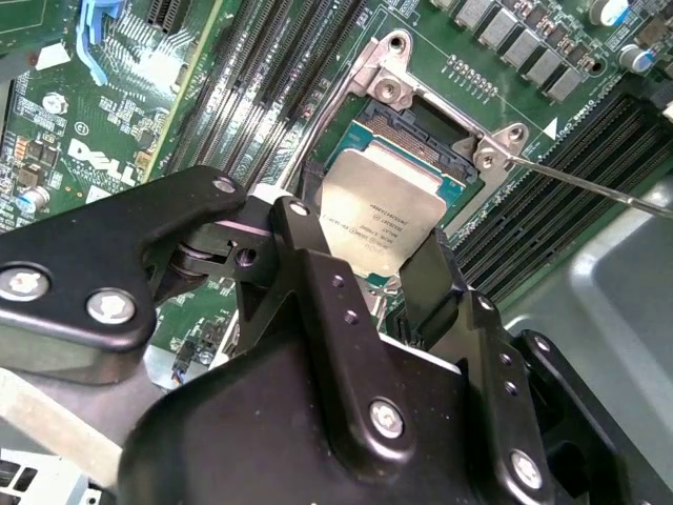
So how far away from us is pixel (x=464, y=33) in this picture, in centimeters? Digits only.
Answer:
13.5
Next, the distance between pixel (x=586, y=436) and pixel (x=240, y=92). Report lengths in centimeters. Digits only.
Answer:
14.3
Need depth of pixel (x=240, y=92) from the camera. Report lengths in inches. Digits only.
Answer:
5.7
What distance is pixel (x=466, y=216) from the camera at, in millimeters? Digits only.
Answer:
174
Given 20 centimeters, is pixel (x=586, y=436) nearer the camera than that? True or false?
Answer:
True.
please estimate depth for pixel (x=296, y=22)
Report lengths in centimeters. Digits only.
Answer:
13.3
